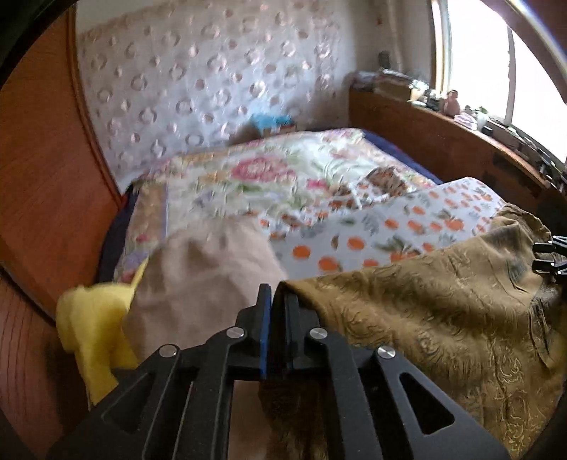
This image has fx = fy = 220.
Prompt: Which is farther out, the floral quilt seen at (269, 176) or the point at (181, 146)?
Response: The point at (181, 146)

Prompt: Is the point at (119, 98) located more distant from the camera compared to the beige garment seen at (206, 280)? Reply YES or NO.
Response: YES

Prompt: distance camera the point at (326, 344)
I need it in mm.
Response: 68 millimetres

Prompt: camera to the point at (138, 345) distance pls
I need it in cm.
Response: 15.0 centimetres

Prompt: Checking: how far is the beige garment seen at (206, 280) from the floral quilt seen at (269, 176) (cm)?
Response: 77.7 centimetres

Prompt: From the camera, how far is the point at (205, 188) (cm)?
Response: 86.9 centimetres

